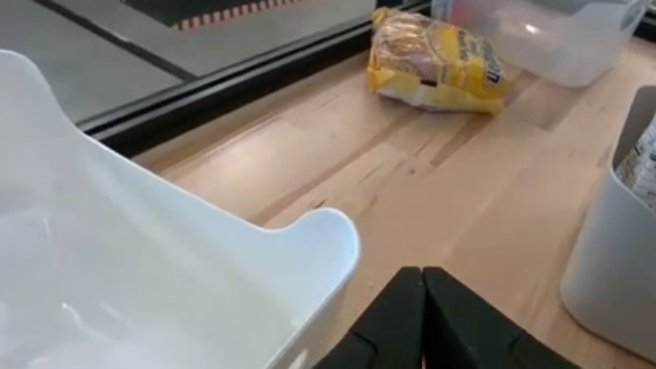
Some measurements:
How far is point column 567, row 253 from where the picture was taken? A rough figure will do. Say it as you would aloud.
Twenty-eight centimetres
Estimate how far from the lens point column 192, row 190 is. A rough figure will do. Say it as you would aloud.
Twenty-nine centimetres
From the camera's viewpoint, is point column 195, row 234 closer in than point column 455, row 170? Reply YES or NO.
YES
From the camera, how far is point column 47, row 250? A rough figure will do. Say it as you would aloud.
Twenty-four centimetres
Does point column 385, row 181 sit beyond the 16 centimetres mark from the camera? Reply YES or NO.
YES
